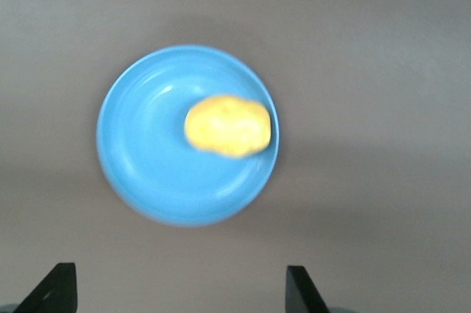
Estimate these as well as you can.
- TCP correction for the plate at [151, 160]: Left: 5.1 cm, then up: 1.1 cm
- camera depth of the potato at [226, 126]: 35.9 cm
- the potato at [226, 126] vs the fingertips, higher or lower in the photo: Higher
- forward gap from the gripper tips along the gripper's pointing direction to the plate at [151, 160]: 24.8 cm
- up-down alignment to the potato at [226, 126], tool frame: Up: 5.3 cm
